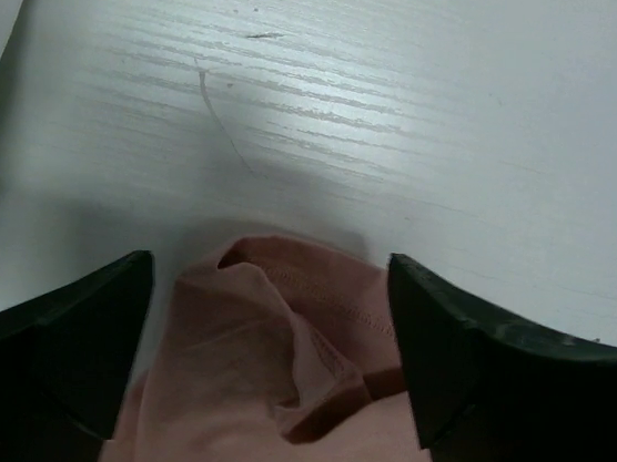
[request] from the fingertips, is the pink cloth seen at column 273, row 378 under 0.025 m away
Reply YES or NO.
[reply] NO
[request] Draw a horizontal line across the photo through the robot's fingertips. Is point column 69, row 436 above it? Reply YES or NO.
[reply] NO
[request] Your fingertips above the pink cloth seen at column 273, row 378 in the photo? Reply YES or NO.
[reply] YES
